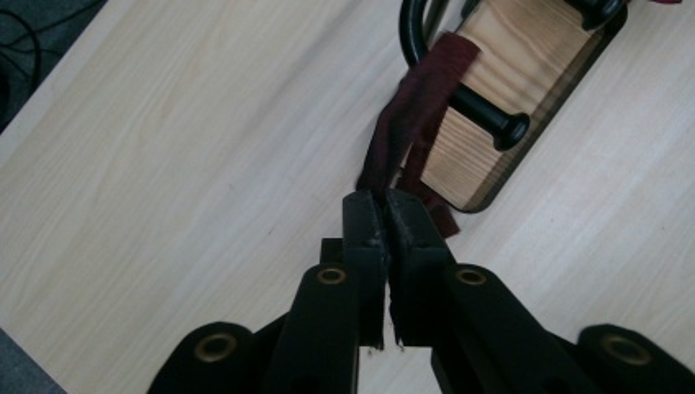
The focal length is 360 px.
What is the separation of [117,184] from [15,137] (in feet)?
0.36

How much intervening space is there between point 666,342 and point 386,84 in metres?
0.30

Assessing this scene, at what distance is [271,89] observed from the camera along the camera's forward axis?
1.003 ft

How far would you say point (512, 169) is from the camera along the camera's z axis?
0.28m

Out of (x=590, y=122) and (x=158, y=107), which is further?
(x=158, y=107)

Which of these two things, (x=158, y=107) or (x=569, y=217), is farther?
(x=158, y=107)

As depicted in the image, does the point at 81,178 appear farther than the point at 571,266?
Yes

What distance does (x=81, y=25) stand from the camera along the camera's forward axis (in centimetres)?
95.3

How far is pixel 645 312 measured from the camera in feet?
0.90

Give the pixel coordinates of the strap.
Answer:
[418, 105]

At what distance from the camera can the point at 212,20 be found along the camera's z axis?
1.026 feet

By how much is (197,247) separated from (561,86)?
0.33 meters

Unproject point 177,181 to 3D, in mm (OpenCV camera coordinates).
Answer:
(-148, -14, 309)

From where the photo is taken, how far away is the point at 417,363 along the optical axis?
0.29 m

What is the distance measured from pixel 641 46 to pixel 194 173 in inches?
15.14

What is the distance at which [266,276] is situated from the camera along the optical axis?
298 millimetres

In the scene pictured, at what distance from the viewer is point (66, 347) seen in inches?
12.27

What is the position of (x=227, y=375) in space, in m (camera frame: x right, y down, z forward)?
(-0.017, 0.026, 0.051)
